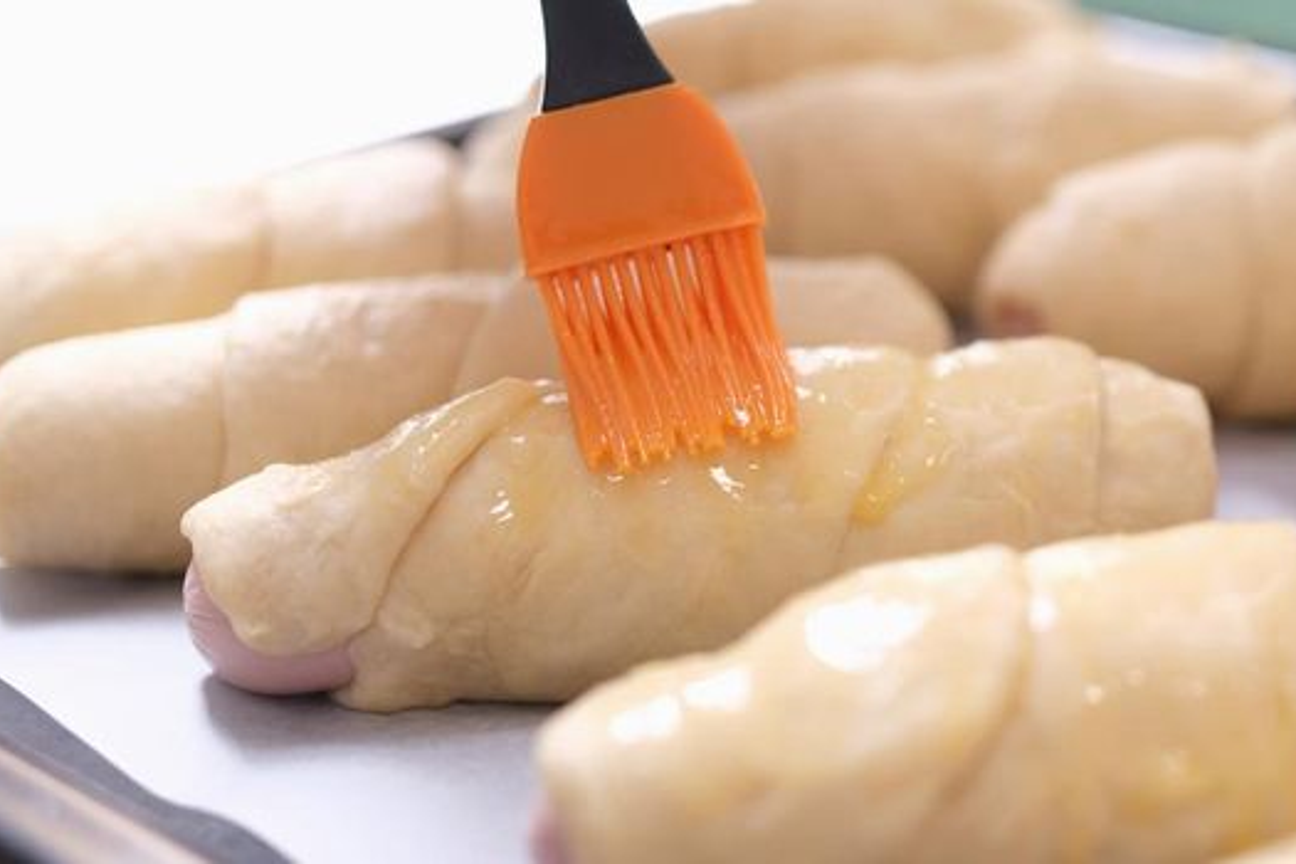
(1) Judging from the image, how far is the pink sausage tip near (x=255, y=662) from the dough wrapped sausage near (x=680, y=536)?
Solution: Approximately 2.0 inches.
(2) Need the orange brush head near (x=650, y=275)'s length.
Solution: Approximately 1.7 inches.
(3) Estimate the brush bristle near (x=672, y=351)'s real width, not how big it looks in the image.
Solution: Approximately 1.0 inches.
(4) Confirm or deny: the orange brush head near (x=650, y=275) is wider than 0.6 inches. Reply YES or NO.
Solution: YES.
(5) How far back from the lens is the dough wrapped sausage near (x=680, y=536)?
Solution: Approximately 15.2 inches.
(6) Quick check: how far is the orange brush head near (x=650, y=275) from the brush bristle near (x=672, y=351)?
Solution: Approximately 0.4 inches.
